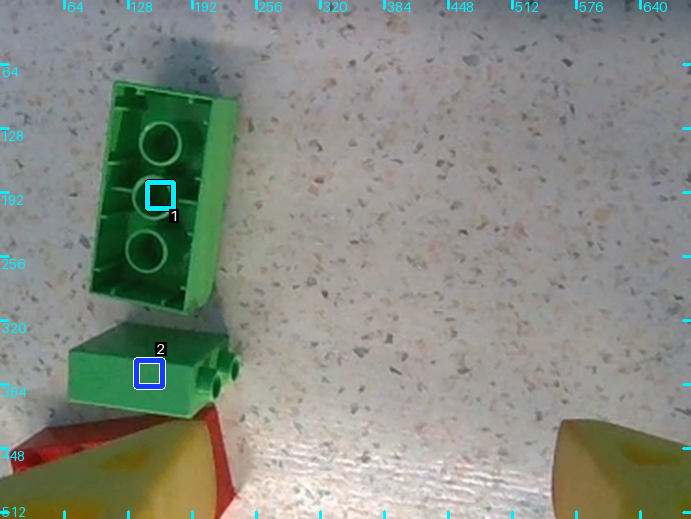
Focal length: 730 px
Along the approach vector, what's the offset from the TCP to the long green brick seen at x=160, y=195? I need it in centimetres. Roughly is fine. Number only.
13
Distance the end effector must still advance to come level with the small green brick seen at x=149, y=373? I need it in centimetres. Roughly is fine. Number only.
9
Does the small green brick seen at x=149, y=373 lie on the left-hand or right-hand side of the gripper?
left
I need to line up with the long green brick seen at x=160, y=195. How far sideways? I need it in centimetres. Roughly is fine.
left: 7
